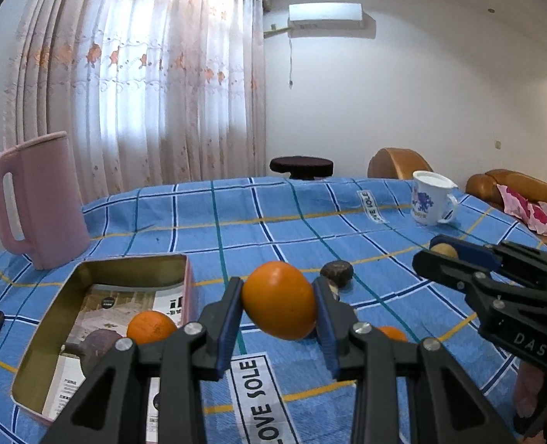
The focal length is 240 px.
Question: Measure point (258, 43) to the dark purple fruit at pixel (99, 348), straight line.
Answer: 2.719 meters

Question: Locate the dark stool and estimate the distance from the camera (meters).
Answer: (300, 167), 2.082 meters

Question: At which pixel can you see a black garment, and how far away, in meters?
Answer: black garment not visible

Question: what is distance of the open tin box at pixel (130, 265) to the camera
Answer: 0.234 meters

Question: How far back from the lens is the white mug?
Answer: 0.399 meters

